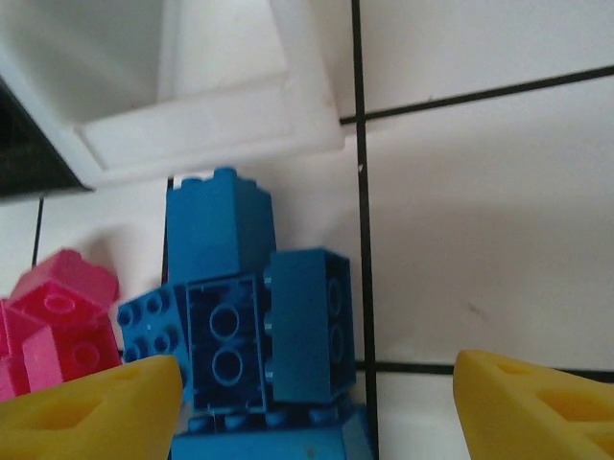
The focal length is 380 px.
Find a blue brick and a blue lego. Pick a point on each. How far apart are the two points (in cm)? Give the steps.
Blue brick: pixel (152, 320), depth: about 15.8 cm
Blue lego: pixel (221, 232), depth: about 13.8 cm
Difference across the image: about 5.0 cm
Depth difference = 15.8 - 13.8 = 2.0 cm
Straight-line distance = sqrt(difference across the image^2 + depth difference^2) = sqrt(5.0^2 + 2.0^2) = 5.4 cm
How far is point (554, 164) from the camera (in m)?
0.13
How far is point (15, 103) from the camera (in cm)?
14.8
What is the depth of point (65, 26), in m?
0.15
